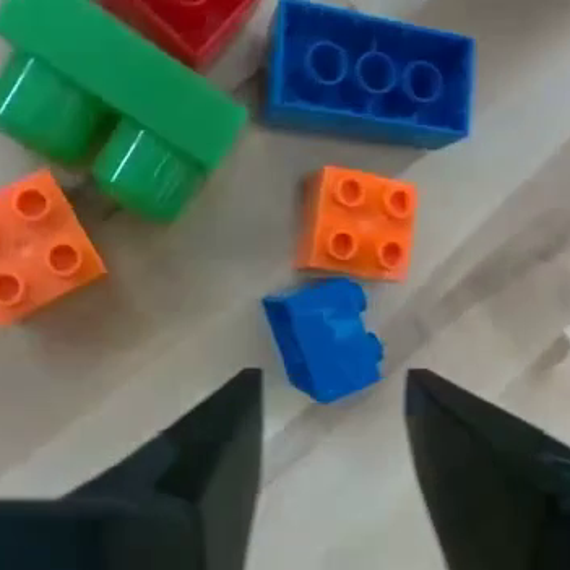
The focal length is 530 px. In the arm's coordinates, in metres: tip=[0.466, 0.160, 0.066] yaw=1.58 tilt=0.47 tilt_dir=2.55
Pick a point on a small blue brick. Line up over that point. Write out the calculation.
Small blue brick: at (323, 338)
Spot straight below the gripper: (264, 361)
Error right in the picture ~ 0.010 m
Error up in the picture ~ 0.009 m
Picture right, in the arm's axes = (cos(yaw), sin(yaw)) = (cos(1.58), sin(1.58)) = (-0.009, 1.000)
Picture up, in the arm's axes = (-sin(yaw), cos(yaw)) = (-1.000, -0.009)
Move = error right * picture right + error up * picture up = 0.010 * (-0.009, 1.000) + 0.009 * (-1.000, -0.009) = (-0.009, 0.010) m
Target = tip + move = (0.466, 0.160) + (-0.009, 0.010) = (0.457, 0.170) m
Distance to move = sqrt((-0.009)**2 + 0.010**2) = 0.013 m
Lined up before the move (within 0.02 m)? 0.013 < 0.02, so yes
